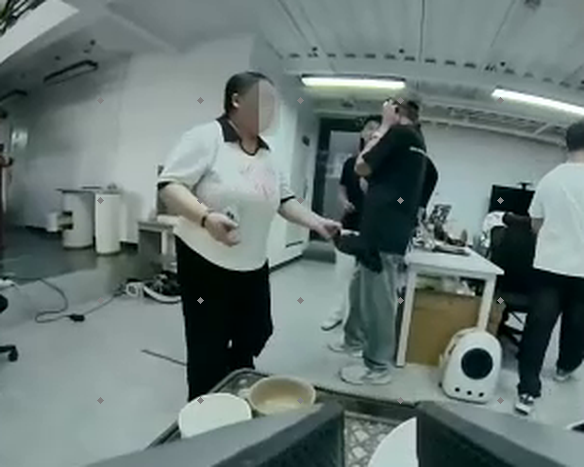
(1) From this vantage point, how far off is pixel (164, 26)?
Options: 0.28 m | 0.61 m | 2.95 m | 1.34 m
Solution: 2.95 m
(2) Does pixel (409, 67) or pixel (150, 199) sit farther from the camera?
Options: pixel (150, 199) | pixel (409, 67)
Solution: pixel (150, 199)
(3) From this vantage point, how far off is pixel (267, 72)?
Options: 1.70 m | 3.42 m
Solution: 3.42 m
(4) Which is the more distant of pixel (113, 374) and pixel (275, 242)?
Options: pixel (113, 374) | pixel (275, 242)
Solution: pixel (275, 242)
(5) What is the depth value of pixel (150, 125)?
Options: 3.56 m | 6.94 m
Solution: 3.56 m
